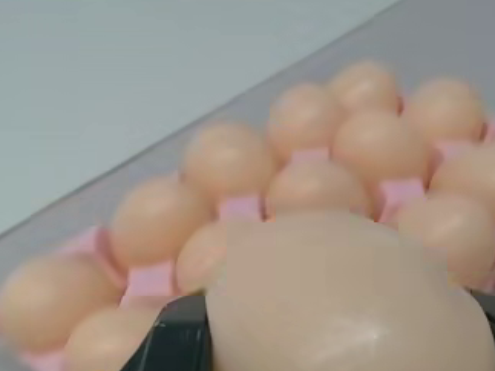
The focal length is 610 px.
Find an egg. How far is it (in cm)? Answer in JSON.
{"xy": [52, 293], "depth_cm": 19.0}
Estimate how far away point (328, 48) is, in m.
0.439
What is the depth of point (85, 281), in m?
0.197
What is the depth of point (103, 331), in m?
0.171
